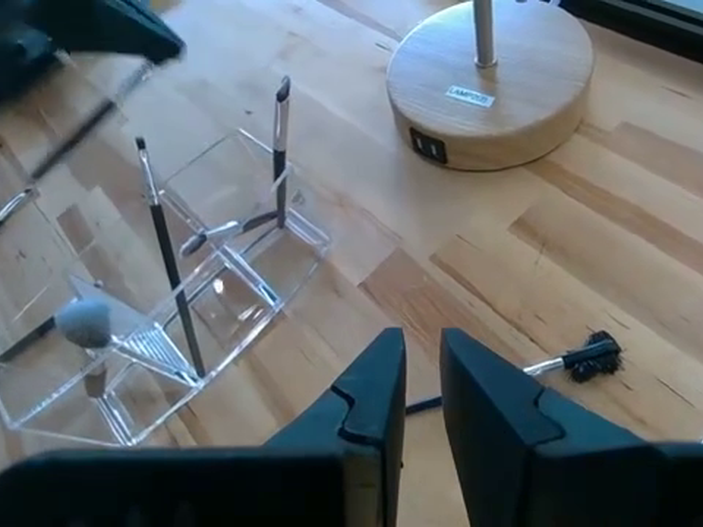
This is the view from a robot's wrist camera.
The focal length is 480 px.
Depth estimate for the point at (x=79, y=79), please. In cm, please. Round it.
51
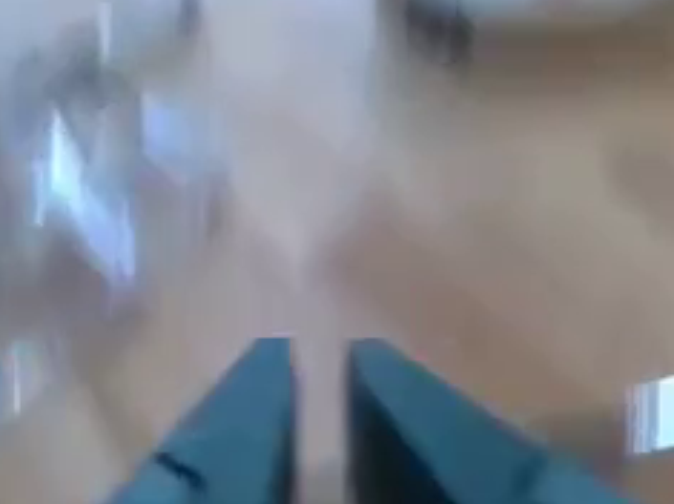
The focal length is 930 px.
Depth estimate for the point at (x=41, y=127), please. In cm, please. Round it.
37
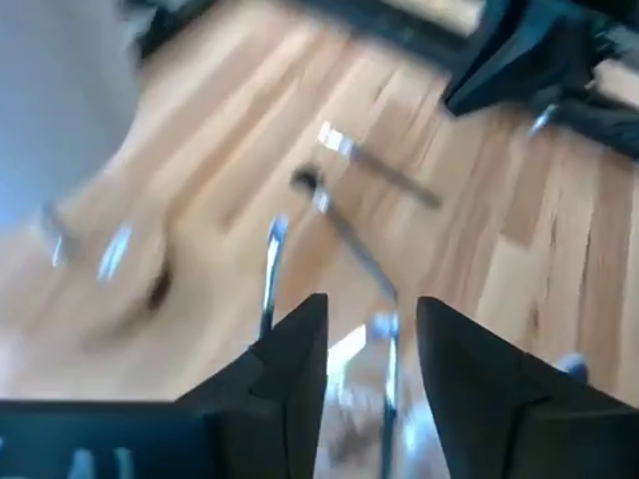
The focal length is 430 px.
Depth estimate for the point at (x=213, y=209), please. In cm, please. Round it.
38
